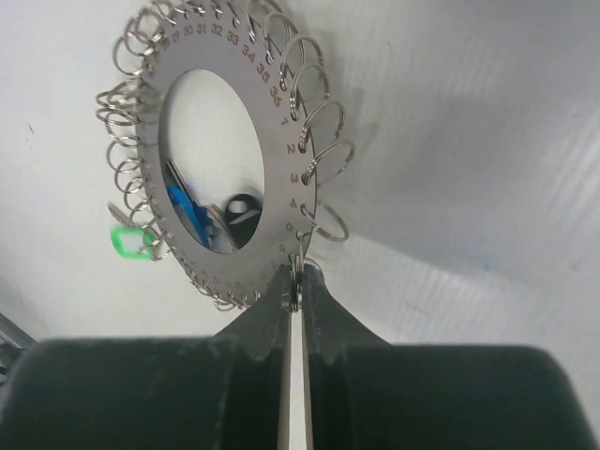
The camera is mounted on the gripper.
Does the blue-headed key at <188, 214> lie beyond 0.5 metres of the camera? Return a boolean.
False
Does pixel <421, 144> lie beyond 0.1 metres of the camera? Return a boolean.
True
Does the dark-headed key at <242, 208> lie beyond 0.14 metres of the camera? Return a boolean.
True
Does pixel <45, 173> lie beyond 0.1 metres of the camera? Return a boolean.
True
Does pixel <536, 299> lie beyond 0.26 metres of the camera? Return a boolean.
False
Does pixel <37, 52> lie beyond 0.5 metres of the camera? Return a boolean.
False
